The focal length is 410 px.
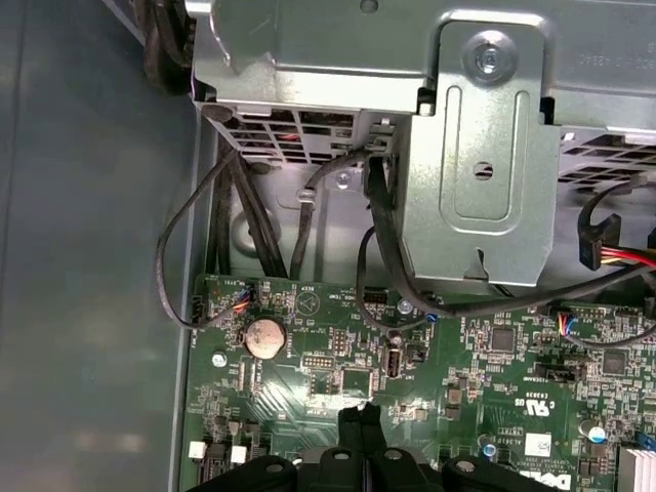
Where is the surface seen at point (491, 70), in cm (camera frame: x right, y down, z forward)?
(5.3, -5.9, 13.0)

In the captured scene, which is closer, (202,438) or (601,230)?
(601,230)

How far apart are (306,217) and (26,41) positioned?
149mm

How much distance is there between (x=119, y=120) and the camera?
0.136m

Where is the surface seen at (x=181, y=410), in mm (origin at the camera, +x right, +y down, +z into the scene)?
(-75, 83, 210)

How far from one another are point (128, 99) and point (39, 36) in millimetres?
43

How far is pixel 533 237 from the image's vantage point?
0.424ft

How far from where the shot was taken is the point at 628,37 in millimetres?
129

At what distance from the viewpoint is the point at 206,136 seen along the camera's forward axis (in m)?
0.210

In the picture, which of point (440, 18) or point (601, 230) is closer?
point (440, 18)

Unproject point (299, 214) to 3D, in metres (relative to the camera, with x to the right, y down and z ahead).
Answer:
(-0.015, -0.021, 0.230)

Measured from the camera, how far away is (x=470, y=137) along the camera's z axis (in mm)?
130

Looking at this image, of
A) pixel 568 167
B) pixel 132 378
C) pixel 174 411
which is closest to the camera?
pixel 132 378

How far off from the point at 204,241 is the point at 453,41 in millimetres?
157

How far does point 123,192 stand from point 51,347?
0.057 metres

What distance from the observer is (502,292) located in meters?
0.214

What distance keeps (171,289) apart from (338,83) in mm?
120

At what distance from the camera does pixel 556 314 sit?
193 mm

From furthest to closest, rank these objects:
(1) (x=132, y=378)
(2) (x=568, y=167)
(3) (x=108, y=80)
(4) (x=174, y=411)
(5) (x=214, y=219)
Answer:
1. (5) (x=214, y=219)
2. (4) (x=174, y=411)
3. (2) (x=568, y=167)
4. (1) (x=132, y=378)
5. (3) (x=108, y=80)

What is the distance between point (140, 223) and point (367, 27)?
0.357ft

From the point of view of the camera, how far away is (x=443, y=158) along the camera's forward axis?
130 mm

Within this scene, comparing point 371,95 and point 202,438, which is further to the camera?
point 202,438

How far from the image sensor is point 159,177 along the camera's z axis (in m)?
0.170
